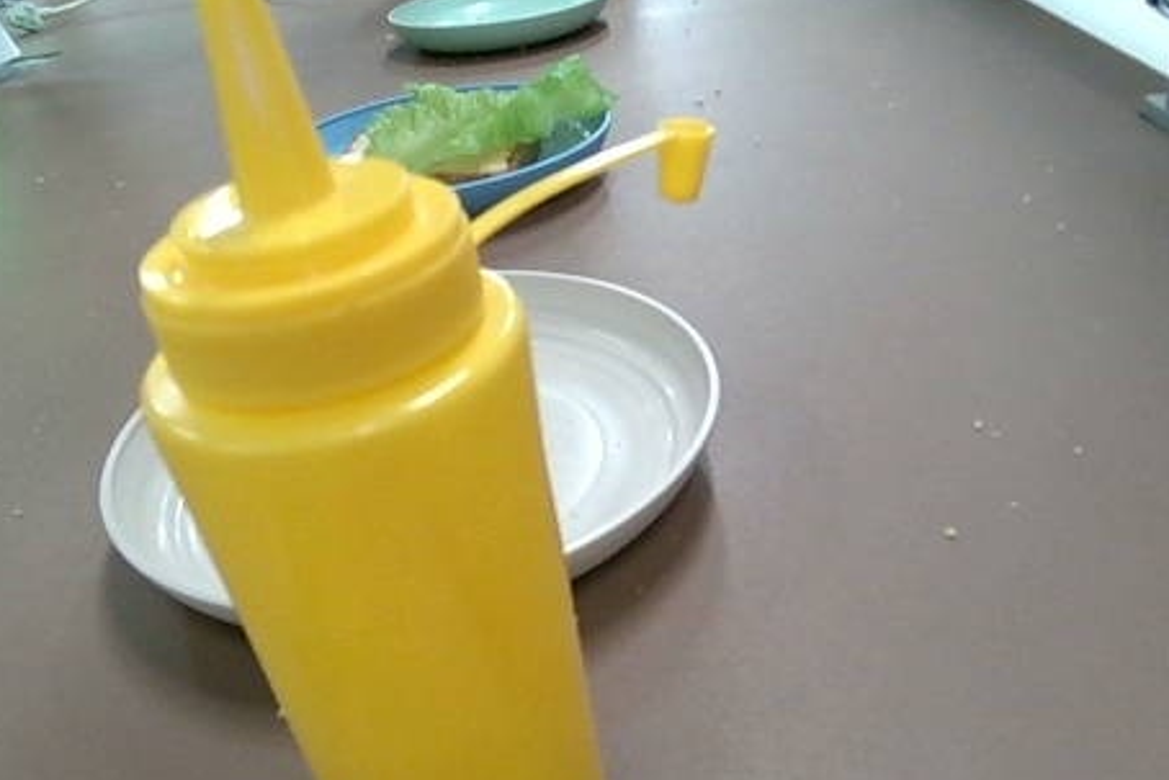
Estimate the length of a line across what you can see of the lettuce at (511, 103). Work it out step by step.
True span ≈ 13.0 cm
Endpoints: (369, 142), (595, 81)
Span in pixels = √((595 - 369)² + (142 - 81)²) = 234 px
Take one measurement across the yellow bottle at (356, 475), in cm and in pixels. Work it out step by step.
True span ≈ 4.2 cm
Endpoints: (210, 543), (533, 395)
Span in pixels = √((533 - 210)² + (543 - 395)²) = 355 px
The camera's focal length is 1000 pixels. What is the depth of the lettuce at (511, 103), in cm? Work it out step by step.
Distance from the camera = focal length × true span / span in pixels = 1000 × 13.0 / 234 = 55.6 cm
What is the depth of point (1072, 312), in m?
0.378
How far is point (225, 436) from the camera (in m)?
0.106
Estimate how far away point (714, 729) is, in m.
0.238
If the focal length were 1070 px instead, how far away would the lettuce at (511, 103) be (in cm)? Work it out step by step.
Distance from the camera = focal length × true span / span in pixels = 1070 × 13.0 / 234 = 59.4 cm
